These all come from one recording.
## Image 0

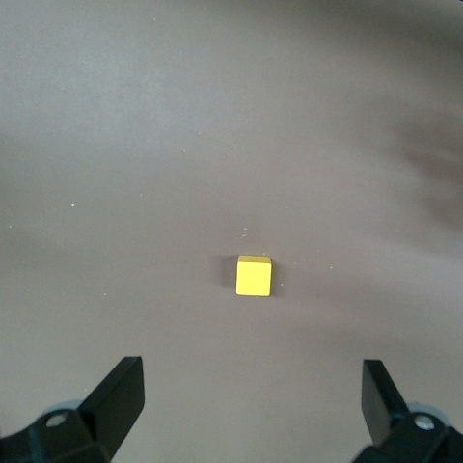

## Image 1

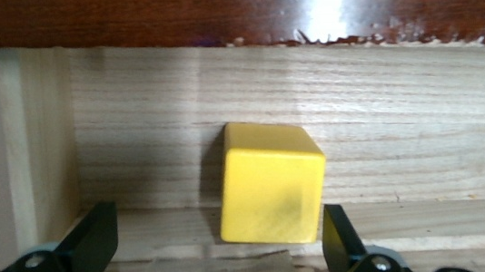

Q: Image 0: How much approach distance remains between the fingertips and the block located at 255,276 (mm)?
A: 382
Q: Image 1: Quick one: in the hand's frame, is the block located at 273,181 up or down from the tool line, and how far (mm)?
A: 10 up
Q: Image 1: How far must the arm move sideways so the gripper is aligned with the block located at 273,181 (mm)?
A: 24 to the right
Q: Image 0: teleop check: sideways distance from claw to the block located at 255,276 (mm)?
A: 24 to the left
